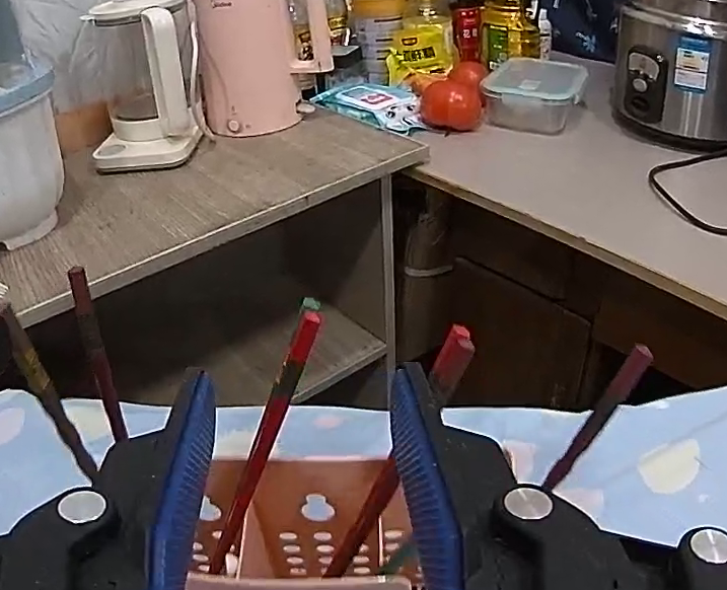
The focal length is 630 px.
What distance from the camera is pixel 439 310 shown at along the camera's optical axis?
1.12 meters

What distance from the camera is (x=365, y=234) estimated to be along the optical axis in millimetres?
955

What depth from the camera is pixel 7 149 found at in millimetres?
571

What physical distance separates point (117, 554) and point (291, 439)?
1.360 feet

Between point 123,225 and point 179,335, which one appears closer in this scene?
point 123,225

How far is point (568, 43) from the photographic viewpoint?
50.04 inches

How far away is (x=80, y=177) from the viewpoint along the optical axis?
2.638ft

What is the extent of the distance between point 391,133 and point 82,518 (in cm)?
83.8

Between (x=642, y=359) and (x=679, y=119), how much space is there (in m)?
0.72

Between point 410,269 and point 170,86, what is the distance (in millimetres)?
498

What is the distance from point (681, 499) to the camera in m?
0.39

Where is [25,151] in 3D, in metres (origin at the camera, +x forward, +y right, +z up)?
(0.589, -0.359, 0.148)

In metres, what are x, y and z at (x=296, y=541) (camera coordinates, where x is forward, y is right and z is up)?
(0.330, -0.035, -0.138)

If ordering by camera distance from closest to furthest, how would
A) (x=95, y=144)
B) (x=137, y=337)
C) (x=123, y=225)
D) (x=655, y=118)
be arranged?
1. (x=123, y=225)
2. (x=655, y=118)
3. (x=95, y=144)
4. (x=137, y=337)

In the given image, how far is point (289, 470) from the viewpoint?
29.4 cm

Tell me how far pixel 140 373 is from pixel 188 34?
0.55 m

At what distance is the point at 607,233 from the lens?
2.200 feet

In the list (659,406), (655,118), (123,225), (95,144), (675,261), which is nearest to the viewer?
(659,406)

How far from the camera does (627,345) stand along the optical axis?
787mm

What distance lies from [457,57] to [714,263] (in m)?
0.62

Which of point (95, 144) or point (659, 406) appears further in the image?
point (95, 144)

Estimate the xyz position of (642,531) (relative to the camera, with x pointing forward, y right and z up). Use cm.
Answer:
(37.8, 19.1, -16.3)

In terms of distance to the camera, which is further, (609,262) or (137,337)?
(137,337)
